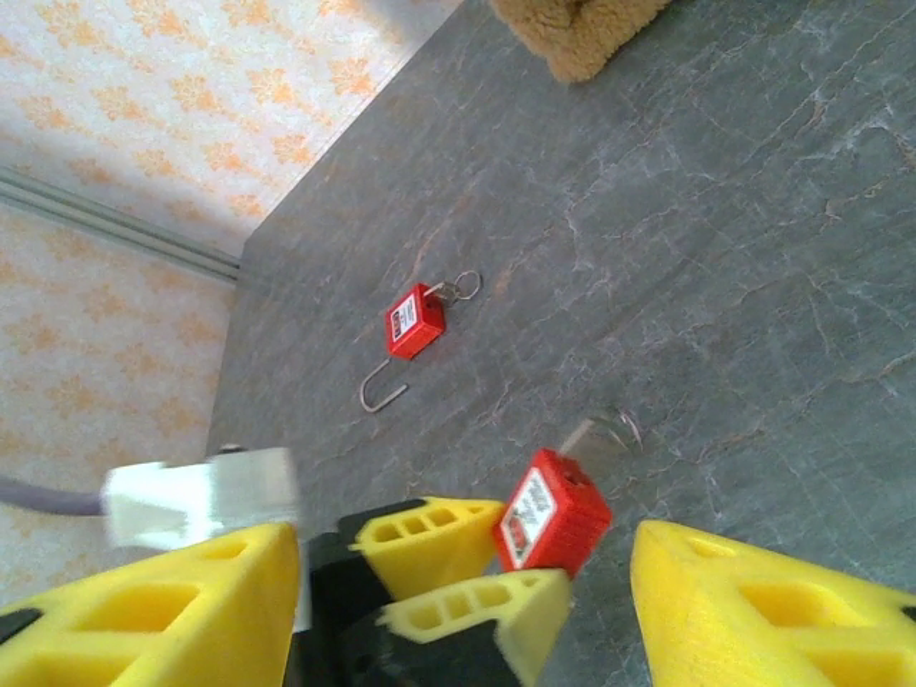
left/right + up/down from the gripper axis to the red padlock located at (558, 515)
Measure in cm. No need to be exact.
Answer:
right 3; down 7
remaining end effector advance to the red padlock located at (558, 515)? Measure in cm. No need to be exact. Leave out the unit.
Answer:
8
